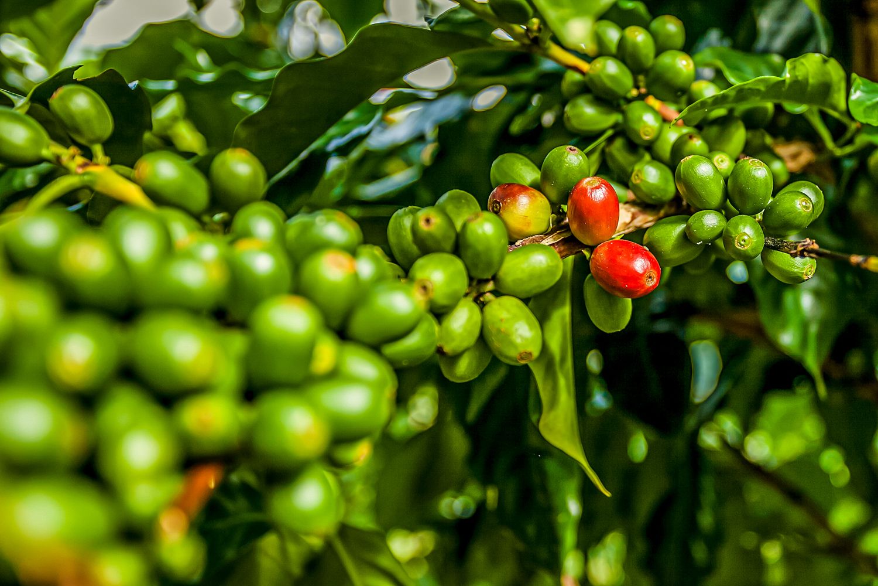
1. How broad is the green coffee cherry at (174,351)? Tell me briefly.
Approximately 1.3 cm.
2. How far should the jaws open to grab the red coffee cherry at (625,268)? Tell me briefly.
Best guess: 1.2 cm.
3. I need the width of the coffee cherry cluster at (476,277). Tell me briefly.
About 4.4 cm across.
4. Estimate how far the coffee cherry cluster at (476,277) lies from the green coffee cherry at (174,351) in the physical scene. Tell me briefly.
Estimated: 7.9 cm.
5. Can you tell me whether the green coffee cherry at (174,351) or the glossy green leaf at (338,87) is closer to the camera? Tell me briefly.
The green coffee cherry sits closer.
